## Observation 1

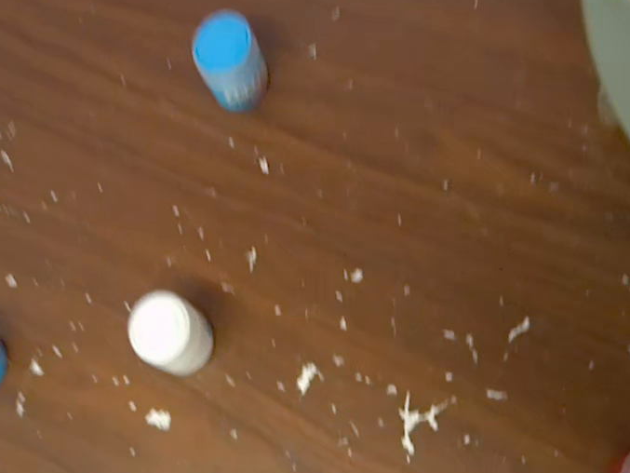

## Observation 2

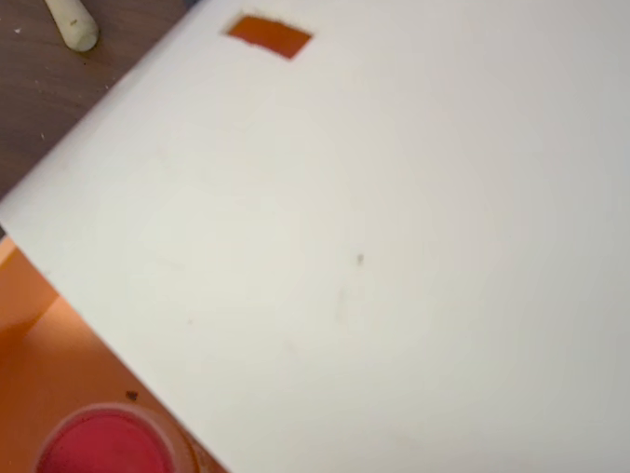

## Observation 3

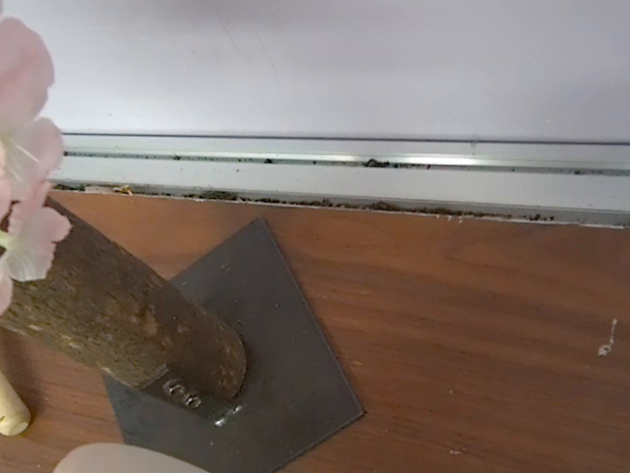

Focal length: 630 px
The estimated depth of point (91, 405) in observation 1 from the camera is 34 centimeters.
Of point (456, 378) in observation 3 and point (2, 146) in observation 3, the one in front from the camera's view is point (2, 146) in observation 3.
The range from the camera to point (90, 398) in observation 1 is 34 centimeters.
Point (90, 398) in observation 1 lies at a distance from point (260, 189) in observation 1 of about 15 centimeters.
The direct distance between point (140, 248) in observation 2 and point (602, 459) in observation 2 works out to 8 centimeters.
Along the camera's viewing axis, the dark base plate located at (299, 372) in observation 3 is 36 centimeters out.
